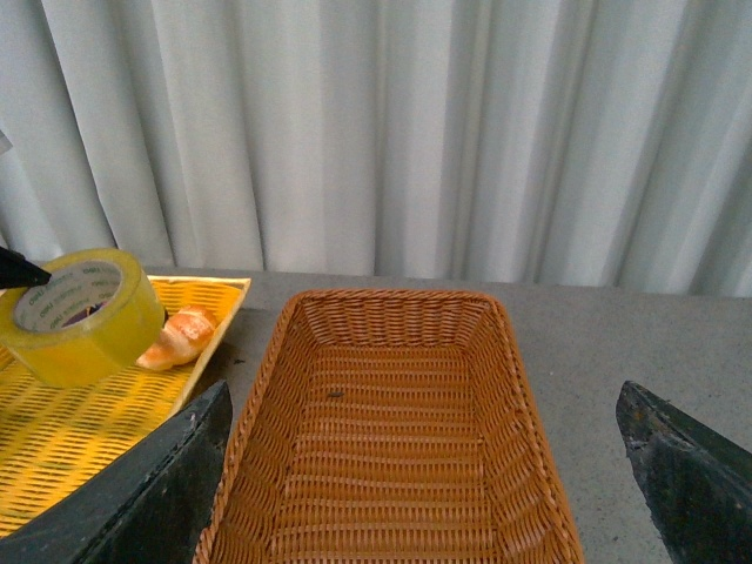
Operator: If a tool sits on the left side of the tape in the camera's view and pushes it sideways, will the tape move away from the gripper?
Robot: no
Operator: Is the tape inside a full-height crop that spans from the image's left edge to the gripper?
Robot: yes
